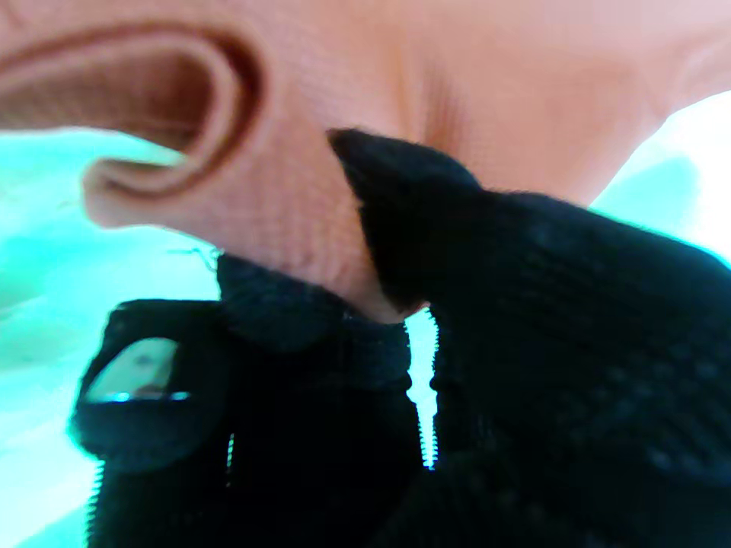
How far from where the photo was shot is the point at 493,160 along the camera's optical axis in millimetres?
149

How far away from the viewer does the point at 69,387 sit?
0.569 ft

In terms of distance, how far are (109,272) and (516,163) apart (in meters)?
0.146

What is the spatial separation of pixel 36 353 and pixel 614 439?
0.172 meters

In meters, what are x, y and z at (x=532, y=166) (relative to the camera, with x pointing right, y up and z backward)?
(0.066, 0.043, -0.166)

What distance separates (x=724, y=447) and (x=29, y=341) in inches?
6.85

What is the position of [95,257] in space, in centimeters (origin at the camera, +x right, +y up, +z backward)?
(-7.8, 0.5, -11.7)

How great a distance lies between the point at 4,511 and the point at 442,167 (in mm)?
262

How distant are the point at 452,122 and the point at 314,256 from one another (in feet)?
0.252

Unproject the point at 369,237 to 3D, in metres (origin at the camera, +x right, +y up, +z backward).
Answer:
(0.001, 0.007, -0.081)

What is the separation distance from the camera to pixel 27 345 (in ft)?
0.442

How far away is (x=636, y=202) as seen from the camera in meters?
0.366

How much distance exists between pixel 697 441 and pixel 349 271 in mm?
56

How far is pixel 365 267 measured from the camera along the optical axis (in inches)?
3.22

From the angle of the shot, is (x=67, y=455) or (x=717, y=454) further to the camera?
(x=67, y=455)

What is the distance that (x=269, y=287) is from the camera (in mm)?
78

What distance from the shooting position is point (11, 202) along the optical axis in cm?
8.9

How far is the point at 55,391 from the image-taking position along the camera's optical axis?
170 mm

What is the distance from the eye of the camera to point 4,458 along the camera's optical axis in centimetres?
19.4
